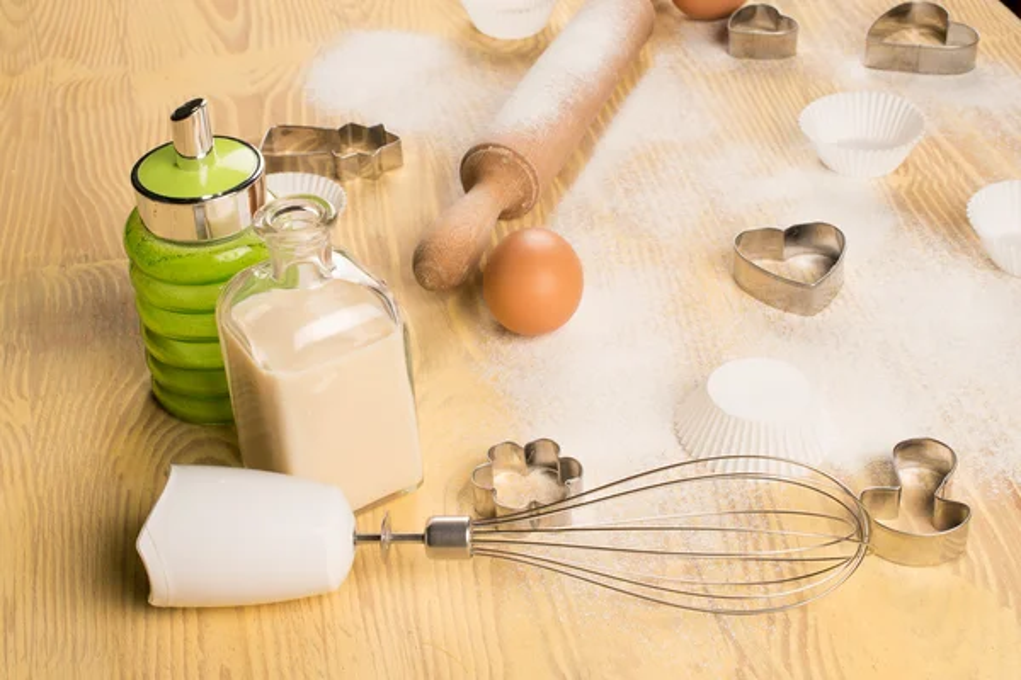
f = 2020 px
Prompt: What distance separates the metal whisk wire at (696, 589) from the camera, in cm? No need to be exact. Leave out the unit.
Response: 81

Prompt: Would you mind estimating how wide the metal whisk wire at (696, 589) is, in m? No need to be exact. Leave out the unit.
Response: 0.06

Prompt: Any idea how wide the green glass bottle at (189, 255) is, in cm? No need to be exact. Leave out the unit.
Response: 6

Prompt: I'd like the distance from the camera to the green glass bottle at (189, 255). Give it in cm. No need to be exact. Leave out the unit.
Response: 83

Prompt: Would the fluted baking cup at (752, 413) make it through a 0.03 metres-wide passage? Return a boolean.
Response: False

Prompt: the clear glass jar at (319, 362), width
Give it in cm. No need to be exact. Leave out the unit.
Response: 7

